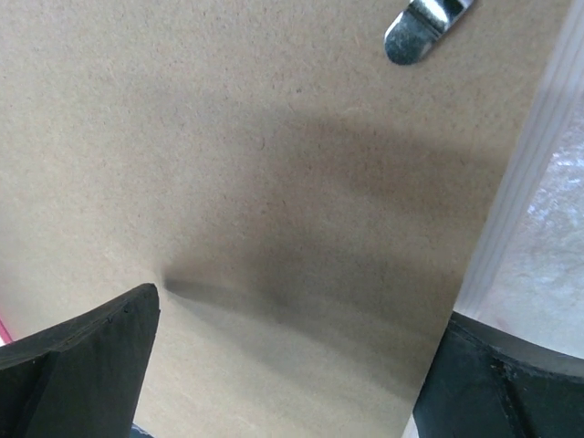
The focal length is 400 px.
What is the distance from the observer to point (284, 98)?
9.6 cm

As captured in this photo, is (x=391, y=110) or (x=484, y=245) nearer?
(x=391, y=110)

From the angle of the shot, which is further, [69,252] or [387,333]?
[69,252]

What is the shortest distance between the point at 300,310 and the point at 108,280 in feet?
0.347

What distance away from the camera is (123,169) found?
5.45 inches

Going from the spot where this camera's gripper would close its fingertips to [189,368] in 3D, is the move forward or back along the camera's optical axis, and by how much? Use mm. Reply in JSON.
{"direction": "forward", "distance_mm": 41}

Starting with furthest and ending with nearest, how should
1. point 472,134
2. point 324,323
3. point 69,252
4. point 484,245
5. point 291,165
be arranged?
1. point 69,252
2. point 484,245
3. point 324,323
4. point 291,165
5. point 472,134

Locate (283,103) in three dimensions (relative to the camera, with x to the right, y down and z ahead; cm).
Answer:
(-0.2, -2.8, 9.7)

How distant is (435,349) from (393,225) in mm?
36

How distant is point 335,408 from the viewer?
0.481ft

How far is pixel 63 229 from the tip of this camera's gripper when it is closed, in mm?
108

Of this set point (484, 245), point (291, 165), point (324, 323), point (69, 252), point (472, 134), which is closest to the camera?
point (472, 134)

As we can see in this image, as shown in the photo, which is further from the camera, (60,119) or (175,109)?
(60,119)

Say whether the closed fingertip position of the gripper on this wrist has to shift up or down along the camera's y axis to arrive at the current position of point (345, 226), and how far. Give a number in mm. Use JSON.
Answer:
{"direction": "up", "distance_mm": 26}

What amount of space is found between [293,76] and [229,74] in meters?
0.018

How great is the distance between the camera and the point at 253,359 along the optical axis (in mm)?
158

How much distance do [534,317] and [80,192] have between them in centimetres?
19.1

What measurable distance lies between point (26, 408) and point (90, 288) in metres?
0.144

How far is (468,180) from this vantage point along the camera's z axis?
8.5 centimetres

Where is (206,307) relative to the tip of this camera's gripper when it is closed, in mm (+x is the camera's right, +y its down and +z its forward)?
(-26, 7, 8)

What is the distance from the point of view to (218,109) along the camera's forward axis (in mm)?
107

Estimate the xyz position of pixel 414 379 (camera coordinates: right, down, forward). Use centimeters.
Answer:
(3.6, 4.7, 11.7)

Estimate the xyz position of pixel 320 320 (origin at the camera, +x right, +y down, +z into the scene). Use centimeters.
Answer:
(0.9, 3.3, 12.7)

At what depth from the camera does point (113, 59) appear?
0.116 metres

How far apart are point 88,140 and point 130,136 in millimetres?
24

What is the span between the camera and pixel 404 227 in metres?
0.097

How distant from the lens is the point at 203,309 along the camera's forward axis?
0.157 meters
